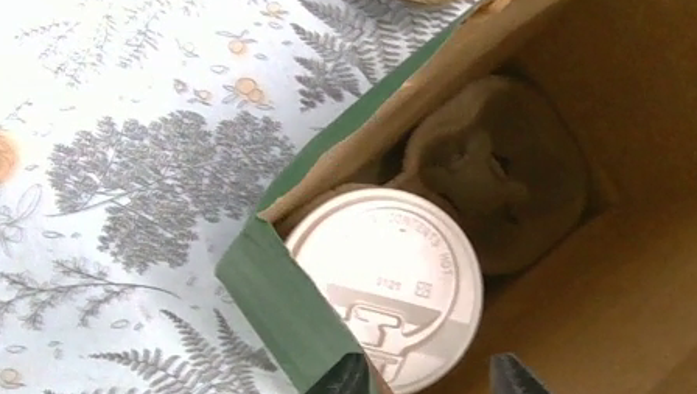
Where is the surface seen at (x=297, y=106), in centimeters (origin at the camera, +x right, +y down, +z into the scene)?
(-2.9, -5.3, 42.0)

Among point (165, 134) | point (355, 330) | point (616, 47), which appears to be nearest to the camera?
point (355, 330)

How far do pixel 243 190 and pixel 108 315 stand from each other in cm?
10.1

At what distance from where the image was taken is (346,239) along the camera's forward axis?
270 millimetres

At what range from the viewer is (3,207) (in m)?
0.38

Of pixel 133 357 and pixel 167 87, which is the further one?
pixel 167 87

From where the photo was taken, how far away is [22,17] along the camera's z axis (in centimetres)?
40.1

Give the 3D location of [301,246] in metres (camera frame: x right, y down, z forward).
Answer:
(-0.018, 0.020, 0.268)

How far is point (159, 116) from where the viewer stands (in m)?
0.40

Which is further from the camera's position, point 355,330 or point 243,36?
point 243,36

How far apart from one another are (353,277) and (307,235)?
25mm

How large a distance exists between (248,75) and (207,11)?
4.3 cm

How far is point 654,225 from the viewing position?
0.32 metres

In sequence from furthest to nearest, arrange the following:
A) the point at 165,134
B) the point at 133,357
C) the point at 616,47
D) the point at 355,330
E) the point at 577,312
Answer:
the point at 165,134 > the point at 133,357 > the point at 616,47 > the point at 577,312 > the point at 355,330

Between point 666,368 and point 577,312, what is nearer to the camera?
point 666,368

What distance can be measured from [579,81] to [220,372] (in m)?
0.26

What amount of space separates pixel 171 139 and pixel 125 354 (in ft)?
0.40

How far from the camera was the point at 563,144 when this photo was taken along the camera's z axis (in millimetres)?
399

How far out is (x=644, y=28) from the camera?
294 millimetres

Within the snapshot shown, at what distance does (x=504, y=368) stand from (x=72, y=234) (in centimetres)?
31.5

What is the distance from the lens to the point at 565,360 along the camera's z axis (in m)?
0.26

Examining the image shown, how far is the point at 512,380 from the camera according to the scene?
0.12 m

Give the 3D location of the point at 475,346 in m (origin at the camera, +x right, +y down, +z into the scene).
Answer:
(0.066, 0.078, 0.338)
